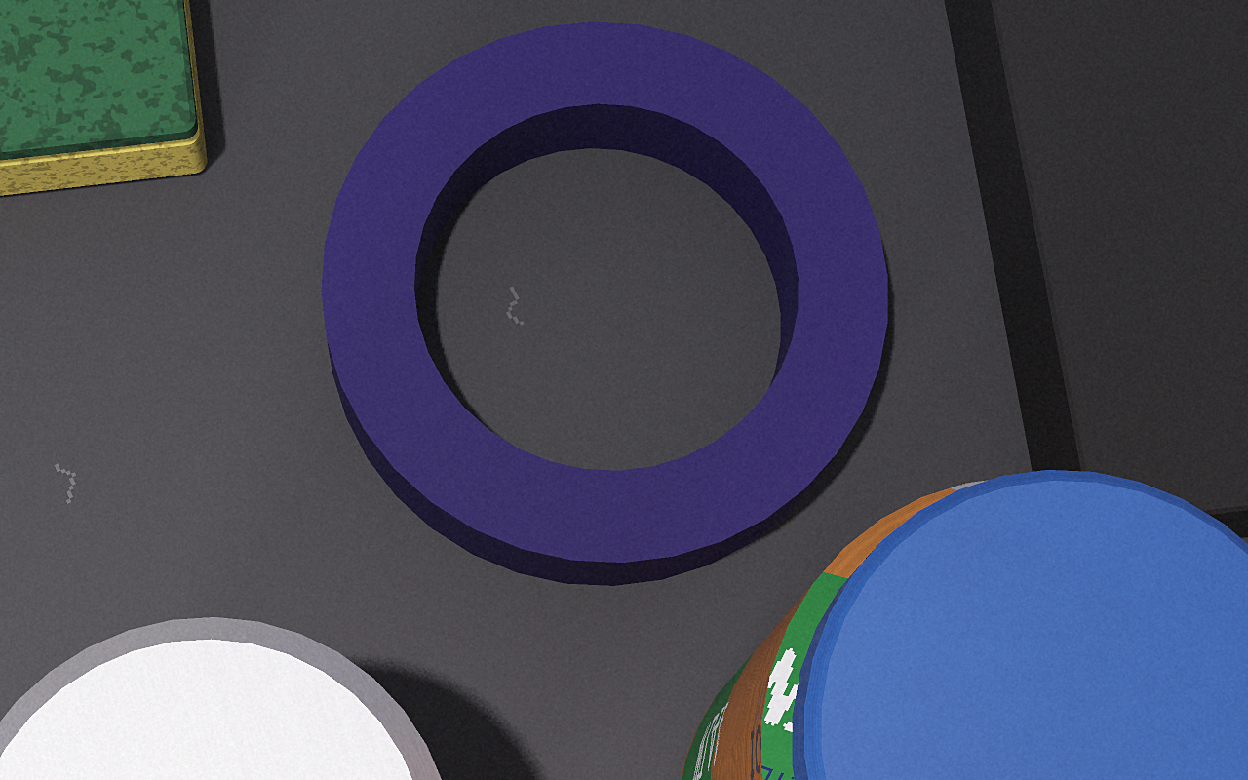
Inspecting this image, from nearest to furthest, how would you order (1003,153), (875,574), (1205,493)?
(875,574)
(1205,493)
(1003,153)

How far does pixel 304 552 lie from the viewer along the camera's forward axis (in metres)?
0.446

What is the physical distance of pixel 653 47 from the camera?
0.455 m

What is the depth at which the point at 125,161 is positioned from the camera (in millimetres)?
451

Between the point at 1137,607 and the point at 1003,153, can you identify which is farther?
the point at 1003,153

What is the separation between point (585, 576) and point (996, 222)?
115 millimetres

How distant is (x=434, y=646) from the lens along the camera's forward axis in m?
0.443

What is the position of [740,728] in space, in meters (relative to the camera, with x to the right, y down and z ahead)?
(0.018, 0.052, 0.345)

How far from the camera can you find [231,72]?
472 mm

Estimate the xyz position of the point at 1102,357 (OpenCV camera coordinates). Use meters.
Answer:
(0.093, -0.006, 0.435)

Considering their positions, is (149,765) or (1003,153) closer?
(149,765)

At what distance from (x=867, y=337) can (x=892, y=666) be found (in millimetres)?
148

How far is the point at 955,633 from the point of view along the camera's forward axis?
0.304 meters

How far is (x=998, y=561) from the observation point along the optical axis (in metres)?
0.307

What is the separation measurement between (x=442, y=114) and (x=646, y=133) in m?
0.044

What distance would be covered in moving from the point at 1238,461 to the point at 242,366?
0.651ft

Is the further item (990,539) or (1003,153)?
(1003,153)

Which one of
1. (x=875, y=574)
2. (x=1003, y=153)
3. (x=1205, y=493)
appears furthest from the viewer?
(x=1003, y=153)

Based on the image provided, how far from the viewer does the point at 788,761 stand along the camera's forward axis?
12.37 inches

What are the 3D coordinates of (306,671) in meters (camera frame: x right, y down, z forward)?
(-0.047, 0.041, 0.330)

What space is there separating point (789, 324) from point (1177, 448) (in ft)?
0.264

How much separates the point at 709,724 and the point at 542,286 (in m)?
0.107

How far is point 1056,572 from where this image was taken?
308mm
